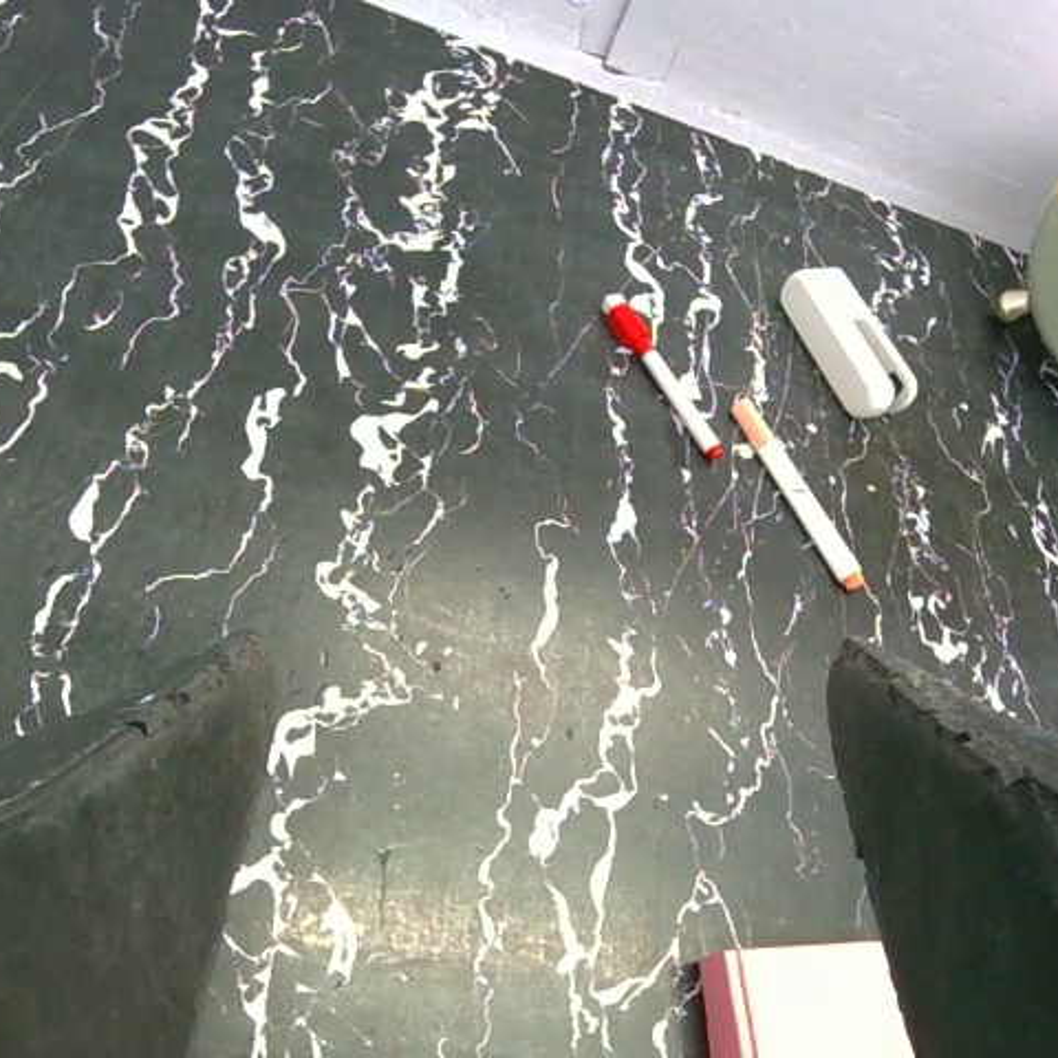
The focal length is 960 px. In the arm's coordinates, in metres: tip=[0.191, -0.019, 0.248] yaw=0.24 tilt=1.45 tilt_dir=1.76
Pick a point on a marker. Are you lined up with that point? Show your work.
Marker: pixel (845, 567)
Spot straight below the gripper: (319, 922)
Error right in the picture ≈ 0.245 m
Error up in the picture ≈ 0.191 m
Picture right, in the arm's axes = (cos(yaw), sin(yaw)) = (cos(0.24), sin(0.24)) = (0.971, 0.238)
Picture up, in the arm's axes = (-sin(yaw), cos(yaw)) = (-0.238, 0.971)
Move = error right · picture right + error up · picture up = 0.245 · (0.971, 0.238) + 0.191 · (-0.238, 0.971) = (0.192, 0.244) m
Goal = tip + move = (0.191, -0.019) + (0.192, 0.244) = (0.383, 0.225) m
Length of the move = √(0.192² + 0.244²) = 0.310 m
Lined up (within 0.02 m)? 0.310 ≥ 0.02, so no
